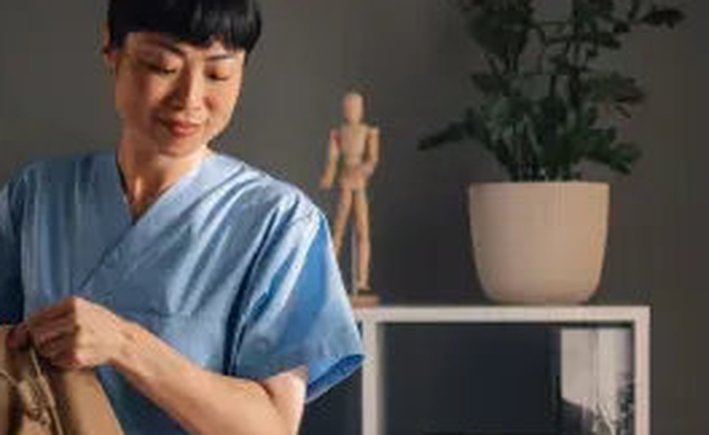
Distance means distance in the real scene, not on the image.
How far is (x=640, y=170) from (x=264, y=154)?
28.5 inches

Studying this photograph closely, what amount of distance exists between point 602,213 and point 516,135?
20 cm

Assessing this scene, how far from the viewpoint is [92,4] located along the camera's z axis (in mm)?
3496

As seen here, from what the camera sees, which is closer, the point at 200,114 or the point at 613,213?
the point at 200,114

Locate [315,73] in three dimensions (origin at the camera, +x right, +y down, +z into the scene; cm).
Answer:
(-8, -28, 346)

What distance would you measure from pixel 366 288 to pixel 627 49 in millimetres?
706

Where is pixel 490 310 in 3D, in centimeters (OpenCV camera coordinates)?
(23, 16, 309)

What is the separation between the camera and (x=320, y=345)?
1885 millimetres

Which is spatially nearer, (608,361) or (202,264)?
(202,264)

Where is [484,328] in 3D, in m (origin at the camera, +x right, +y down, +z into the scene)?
(0.25, 0.22, 3.45)

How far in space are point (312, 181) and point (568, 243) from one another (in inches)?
23.5

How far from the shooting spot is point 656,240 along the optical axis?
11.3 feet

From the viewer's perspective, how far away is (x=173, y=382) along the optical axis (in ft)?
5.63

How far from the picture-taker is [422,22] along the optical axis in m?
3.45

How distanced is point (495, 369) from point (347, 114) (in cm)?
63

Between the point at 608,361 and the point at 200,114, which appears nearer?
the point at 200,114

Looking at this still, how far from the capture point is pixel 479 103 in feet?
11.2

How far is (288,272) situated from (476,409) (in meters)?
1.59

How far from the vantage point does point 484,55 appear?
135 inches

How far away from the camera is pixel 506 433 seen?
11.3ft

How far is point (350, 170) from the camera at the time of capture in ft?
10.5
